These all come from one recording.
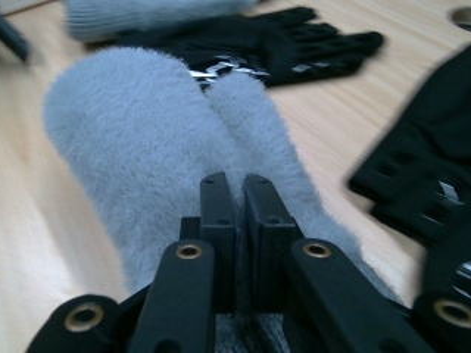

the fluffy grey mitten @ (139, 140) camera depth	4.6 inches
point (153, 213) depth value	4.1 inches
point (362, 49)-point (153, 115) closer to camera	point (153, 115)
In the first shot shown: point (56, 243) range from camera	6.8 inches
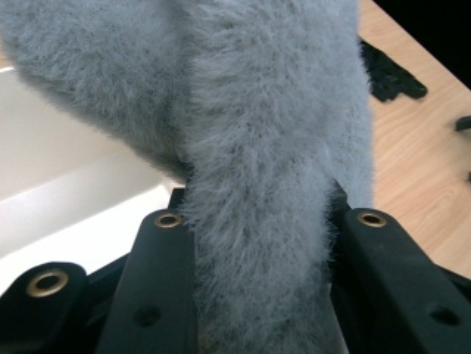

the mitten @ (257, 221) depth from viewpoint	3.0 inches
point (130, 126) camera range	3.8 inches
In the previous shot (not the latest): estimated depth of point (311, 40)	10.7 inches
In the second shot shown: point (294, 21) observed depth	3.0 inches
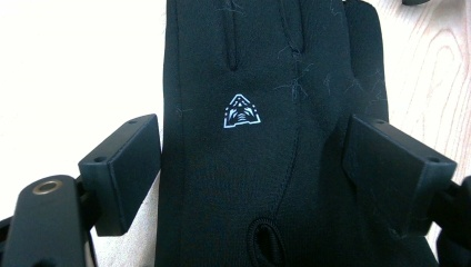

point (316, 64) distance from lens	4.6 inches
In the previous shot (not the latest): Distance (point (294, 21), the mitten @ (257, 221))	1.9 inches
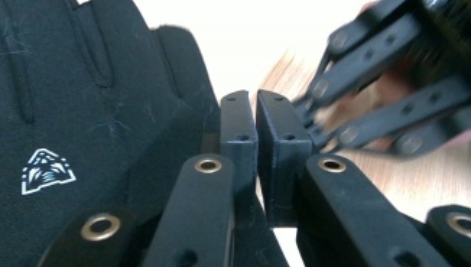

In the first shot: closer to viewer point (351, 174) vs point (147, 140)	point (147, 140)
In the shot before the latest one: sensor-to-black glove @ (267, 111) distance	4.1 inches
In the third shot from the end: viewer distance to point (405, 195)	16.7 inches
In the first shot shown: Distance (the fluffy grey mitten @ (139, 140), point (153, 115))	0.6 inches
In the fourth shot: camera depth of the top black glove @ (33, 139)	4.6 inches
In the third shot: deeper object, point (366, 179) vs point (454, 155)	point (454, 155)
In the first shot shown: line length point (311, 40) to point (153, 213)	8.9 inches
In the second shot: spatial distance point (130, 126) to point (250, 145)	1.6 inches
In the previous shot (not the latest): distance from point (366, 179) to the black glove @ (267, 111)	1.8 inches
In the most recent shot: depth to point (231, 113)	4.0 inches
